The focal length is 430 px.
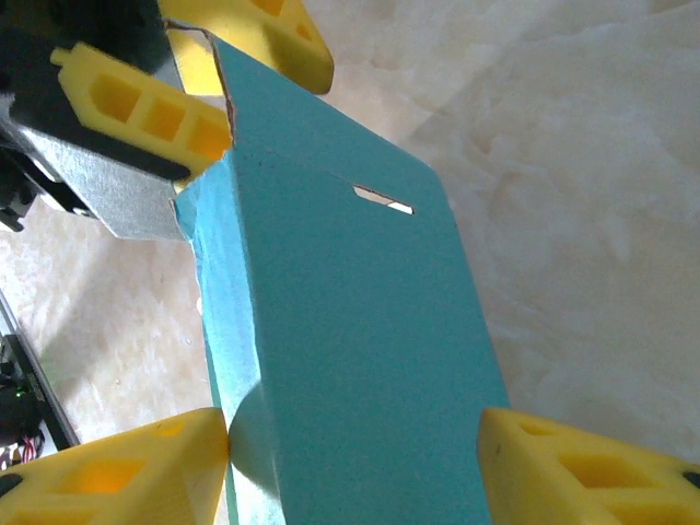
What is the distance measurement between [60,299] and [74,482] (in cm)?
44.8

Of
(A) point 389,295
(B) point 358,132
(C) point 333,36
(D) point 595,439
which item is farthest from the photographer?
(C) point 333,36

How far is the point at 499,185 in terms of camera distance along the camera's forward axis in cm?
18.6

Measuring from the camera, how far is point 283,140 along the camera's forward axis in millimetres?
112

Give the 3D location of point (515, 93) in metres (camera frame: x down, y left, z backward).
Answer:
(-0.075, -0.071, -0.184)

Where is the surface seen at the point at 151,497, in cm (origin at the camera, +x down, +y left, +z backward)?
(3.2, 2.8, -6.0)

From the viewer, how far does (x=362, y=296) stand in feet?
0.376

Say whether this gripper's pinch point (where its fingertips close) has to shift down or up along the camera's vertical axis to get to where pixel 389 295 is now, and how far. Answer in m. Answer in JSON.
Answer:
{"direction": "up", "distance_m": 0.027}

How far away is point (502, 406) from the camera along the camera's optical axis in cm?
16.4

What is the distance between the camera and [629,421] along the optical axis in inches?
6.07

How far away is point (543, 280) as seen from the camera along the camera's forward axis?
17.4 centimetres

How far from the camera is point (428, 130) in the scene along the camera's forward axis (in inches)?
8.15

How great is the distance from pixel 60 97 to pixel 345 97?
0.536 feet

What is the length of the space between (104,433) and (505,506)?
1.279 feet

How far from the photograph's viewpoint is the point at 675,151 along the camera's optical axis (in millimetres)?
151

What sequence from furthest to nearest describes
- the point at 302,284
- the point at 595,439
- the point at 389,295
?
1. the point at 389,295
2. the point at 302,284
3. the point at 595,439

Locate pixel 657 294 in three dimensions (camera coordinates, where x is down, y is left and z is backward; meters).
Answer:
(0.010, -0.109, -0.151)

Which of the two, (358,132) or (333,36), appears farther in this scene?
(333,36)

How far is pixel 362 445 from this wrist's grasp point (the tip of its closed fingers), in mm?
7

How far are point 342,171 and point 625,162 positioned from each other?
0.110 meters

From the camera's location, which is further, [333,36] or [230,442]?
[333,36]

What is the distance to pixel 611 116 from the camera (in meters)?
0.162

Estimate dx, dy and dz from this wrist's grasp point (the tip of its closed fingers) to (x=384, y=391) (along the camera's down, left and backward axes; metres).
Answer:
(-0.004, -0.008, -0.016)

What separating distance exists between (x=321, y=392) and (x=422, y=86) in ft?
0.556

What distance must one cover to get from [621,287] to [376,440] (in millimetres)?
115

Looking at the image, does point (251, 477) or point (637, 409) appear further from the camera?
point (637, 409)

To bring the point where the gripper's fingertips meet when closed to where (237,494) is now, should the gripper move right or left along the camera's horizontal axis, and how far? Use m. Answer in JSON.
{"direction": "left", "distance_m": 0.024}
